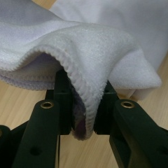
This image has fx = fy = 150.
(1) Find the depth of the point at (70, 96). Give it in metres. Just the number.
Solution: 0.079
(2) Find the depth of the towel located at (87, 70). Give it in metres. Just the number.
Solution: 0.083
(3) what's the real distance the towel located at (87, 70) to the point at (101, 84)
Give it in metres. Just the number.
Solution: 0.011
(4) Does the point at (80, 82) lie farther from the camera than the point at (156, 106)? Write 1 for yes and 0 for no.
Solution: 0
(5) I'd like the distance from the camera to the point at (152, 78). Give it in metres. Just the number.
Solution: 0.149
